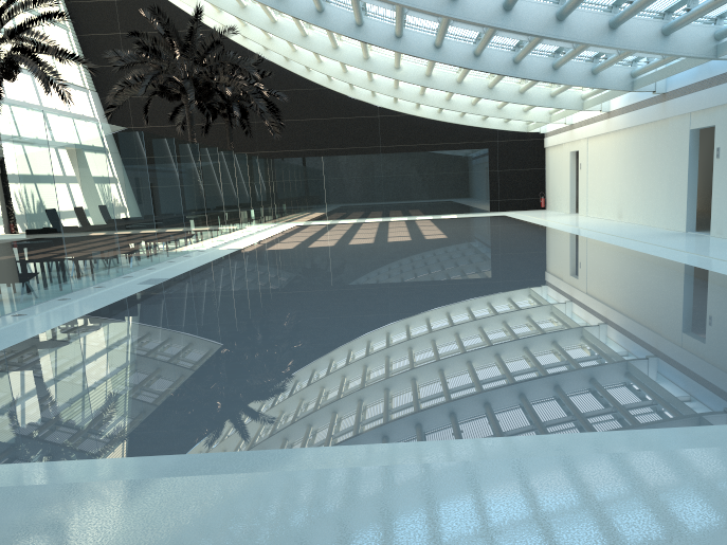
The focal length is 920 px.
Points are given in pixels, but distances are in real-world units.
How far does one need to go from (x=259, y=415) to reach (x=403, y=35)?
61.4ft

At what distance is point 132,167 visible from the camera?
63.4ft

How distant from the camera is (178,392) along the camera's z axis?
706 centimetres

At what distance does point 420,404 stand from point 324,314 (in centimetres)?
498

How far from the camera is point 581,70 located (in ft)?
77.3

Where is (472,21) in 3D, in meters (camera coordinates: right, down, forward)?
(1.96, -4.33, 17.59)

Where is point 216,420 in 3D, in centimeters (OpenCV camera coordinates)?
(-97, 96, 606)

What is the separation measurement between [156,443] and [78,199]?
1099cm

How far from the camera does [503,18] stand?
57.6ft

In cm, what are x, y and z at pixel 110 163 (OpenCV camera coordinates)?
(-453, -187, 1784)

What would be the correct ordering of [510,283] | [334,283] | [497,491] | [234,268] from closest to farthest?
[497,491] < [510,283] < [334,283] < [234,268]

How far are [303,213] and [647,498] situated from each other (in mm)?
38003

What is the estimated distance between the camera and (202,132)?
41.6m

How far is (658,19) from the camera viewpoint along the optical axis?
1749 cm

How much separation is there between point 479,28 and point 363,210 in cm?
2104

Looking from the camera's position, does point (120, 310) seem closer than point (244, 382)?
No

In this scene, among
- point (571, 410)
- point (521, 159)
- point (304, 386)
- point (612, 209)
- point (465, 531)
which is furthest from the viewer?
point (521, 159)

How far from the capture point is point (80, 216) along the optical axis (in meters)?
15.8

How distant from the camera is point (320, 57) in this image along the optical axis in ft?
114

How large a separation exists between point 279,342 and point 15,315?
4.71 m

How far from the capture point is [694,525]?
3527 mm

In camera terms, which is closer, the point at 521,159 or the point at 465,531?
the point at 465,531

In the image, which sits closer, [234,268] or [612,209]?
[234,268]
